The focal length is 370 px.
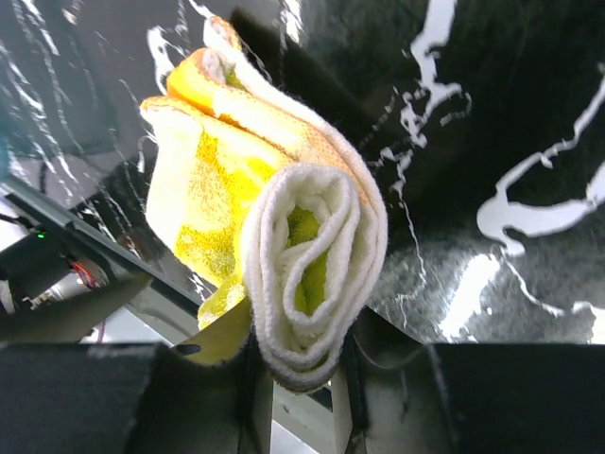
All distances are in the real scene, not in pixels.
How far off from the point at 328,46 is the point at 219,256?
0.11 metres

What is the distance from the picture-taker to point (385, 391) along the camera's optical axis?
49 millimetres

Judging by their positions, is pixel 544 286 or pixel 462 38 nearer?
pixel 462 38

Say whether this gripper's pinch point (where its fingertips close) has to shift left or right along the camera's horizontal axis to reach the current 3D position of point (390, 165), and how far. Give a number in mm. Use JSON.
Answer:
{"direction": "right", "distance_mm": 27}

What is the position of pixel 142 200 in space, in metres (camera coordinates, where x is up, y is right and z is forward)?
(0.019, -0.104, 0.234)

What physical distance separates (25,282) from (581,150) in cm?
47.7

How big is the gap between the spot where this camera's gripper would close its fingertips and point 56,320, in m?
0.11

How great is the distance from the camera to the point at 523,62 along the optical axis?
0.248ft

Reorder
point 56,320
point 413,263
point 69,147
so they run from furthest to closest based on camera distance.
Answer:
point 69,147 → point 56,320 → point 413,263

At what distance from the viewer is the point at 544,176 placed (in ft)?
0.28

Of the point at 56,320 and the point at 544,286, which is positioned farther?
the point at 56,320

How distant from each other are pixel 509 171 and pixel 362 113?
0.04 meters

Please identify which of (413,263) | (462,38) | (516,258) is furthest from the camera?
(413,263)

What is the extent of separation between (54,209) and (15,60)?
211 mm

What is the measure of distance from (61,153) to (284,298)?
0.845 feet

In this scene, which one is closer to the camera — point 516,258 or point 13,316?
point 516,258

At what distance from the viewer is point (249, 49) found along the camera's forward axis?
11.4 cm

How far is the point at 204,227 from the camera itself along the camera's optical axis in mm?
165

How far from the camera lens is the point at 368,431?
6.2cm

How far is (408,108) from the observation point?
3.77 inches

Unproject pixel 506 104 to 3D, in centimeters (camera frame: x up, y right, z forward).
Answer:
(2.8, 4.5, 8.2)

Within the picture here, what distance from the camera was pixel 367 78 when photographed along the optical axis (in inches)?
3.83

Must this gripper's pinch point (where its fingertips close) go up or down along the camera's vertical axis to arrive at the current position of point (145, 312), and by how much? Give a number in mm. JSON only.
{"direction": "down", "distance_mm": 73}

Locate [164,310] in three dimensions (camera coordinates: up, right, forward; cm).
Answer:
(-7.9, -14.1, 36.8)

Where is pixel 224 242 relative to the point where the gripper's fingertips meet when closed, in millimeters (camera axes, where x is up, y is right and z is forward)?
(14, -35, 18)

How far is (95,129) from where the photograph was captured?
0.21 meters
